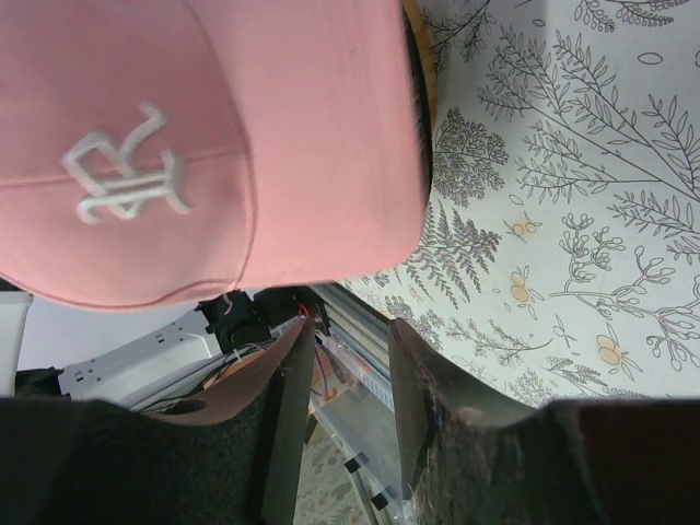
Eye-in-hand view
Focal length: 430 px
What is the depth value of the spot at x=109, y=393? Give it in centimeters.
Answer: The spot at x=109, y=393 sits about 56.0 centimetres away.
What is the Euclidean distance between the spot at x=626, y=300 and the spot at x=448, y=156? Give it in centimeters.
Answer: My estimate is 12.3 centimetres.
dist the spot at x=522, y=286 to the spot at x=109, y=393? Give it in centimeters.
Answer: Somewhere around 54.4 centimetres.
Report the depth value at the spot at x=448, y=156. Give it in centimeters.
Answer: Depth: 25.7 centimetres.
What's the spatial distance between the spot at x=497, y=139 and the spot at x=152, y=327? Give it in centimeters.
Answer: I get 87.7 centimetres.
What depth does the camera see the spot at x=431, y=360 at? Give it in centimeters.
Answer: I'd say 10.2 centimetres.
At what distance from the camera does the spot at x=626, y=300 appear? Give it in centimeters.
Answer: 19.7 centimetres or so.
Which one's nearer, the spot at x=152, y=327 or the spot at x=522, y=286?
Answer: Going with the spot at x=522, y=286.
